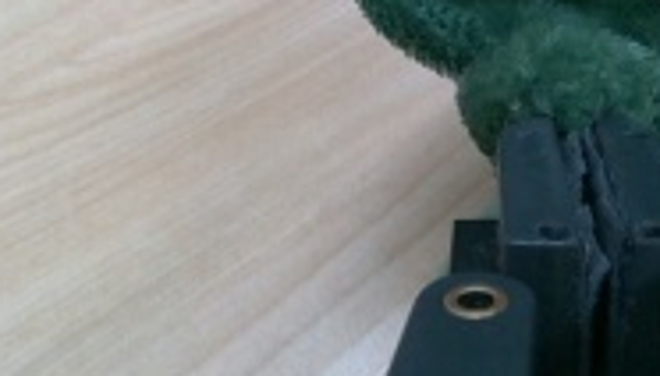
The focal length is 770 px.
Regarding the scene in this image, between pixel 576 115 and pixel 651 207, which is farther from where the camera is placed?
pixel 576 115

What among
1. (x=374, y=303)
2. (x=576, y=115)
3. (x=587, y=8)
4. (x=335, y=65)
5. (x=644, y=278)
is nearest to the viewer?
(x=644, y=278)

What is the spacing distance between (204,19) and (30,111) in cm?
5.5

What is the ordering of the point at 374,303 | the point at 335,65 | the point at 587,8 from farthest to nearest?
1. the point at 335,65
2. the point at 374,303
3. the point at 587,8

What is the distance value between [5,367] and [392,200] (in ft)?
0.331

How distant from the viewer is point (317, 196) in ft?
0.710

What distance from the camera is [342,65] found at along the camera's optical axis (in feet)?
0.771

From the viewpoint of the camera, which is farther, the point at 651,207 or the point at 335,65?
the point at 335,65

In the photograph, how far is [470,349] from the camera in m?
0.064

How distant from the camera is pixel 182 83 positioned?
24.0cm

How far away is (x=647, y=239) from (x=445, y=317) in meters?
0.021

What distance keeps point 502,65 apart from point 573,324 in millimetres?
43

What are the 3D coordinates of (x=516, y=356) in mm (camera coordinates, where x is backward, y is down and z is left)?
(-62, 14, -15)

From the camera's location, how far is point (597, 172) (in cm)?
8.7

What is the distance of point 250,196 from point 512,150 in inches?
5.30

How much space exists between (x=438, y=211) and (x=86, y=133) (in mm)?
102

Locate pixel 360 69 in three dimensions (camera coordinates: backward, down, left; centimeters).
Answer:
(-23.4, -3.6, -1.0)

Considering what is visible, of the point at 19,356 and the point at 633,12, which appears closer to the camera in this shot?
the point at 633,12

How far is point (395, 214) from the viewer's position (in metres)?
0.210

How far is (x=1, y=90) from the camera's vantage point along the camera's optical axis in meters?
0.246

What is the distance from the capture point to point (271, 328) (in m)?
0.201

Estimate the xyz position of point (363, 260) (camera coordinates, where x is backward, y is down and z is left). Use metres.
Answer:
(-0.206, 0.019, -0.010)

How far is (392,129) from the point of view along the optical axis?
22.3 cm
